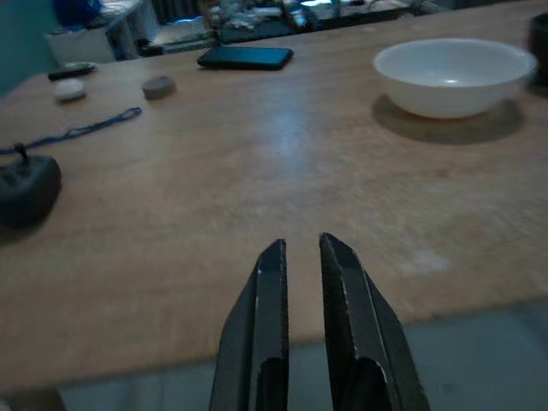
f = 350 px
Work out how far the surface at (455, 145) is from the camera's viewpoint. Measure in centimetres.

34.6 cm

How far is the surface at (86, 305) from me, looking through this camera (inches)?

9.4 in

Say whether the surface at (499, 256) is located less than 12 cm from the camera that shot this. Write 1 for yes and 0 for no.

0

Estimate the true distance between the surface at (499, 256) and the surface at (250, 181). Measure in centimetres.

21.4 cm

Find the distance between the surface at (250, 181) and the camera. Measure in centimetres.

34.3 cm

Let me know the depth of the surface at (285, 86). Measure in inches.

20.9 in

